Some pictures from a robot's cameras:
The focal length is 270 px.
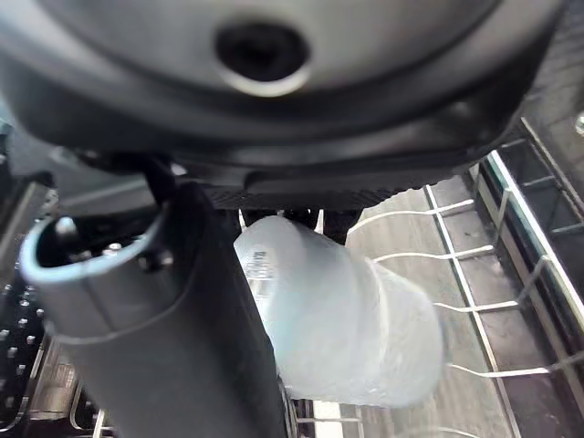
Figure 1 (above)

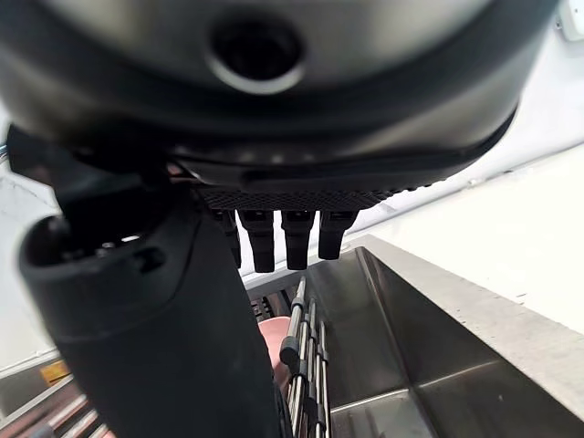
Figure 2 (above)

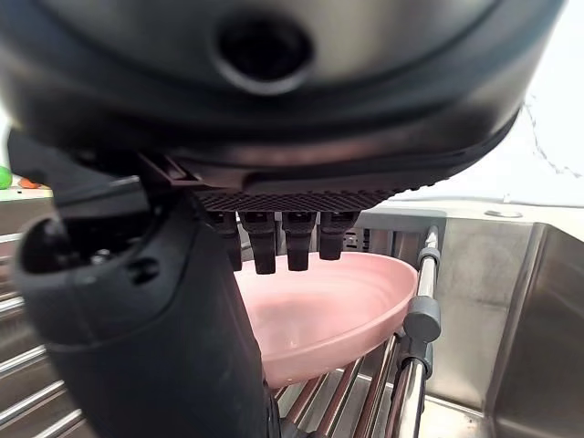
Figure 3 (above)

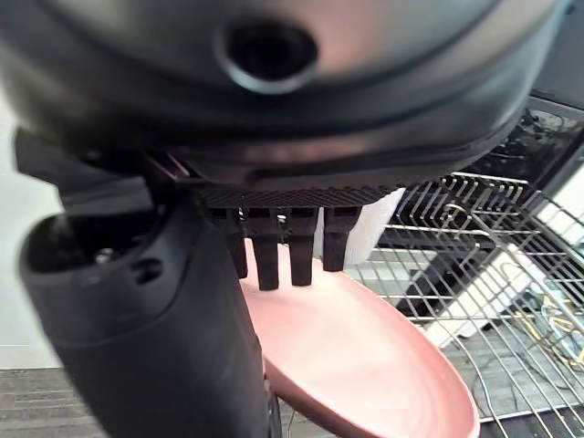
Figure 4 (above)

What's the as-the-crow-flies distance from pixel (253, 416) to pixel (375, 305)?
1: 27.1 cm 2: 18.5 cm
2
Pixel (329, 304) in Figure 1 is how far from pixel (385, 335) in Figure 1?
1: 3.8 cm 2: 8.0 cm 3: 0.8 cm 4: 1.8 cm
1
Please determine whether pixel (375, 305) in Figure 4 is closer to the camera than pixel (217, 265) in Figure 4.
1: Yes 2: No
2
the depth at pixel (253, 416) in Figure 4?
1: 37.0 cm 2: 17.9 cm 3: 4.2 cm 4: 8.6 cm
4
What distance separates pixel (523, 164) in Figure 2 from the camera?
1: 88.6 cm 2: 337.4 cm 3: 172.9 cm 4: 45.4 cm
4
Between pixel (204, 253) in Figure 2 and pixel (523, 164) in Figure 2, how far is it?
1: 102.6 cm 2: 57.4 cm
2
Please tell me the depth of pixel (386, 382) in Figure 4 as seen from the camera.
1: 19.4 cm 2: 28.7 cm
1
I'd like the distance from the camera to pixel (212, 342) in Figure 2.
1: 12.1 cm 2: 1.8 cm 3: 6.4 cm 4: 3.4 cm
3
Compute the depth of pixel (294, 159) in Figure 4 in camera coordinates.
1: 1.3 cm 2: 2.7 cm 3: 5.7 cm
3
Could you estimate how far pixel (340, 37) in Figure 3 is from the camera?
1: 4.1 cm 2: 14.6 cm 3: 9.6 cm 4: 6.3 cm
1
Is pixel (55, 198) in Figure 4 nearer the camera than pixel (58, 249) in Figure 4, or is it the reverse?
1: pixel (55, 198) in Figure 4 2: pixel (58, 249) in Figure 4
2
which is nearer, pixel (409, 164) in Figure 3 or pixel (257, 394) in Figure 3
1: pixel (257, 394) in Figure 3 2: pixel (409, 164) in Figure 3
2
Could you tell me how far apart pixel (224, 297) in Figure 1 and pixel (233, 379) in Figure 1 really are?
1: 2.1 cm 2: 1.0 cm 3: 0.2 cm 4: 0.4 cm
1
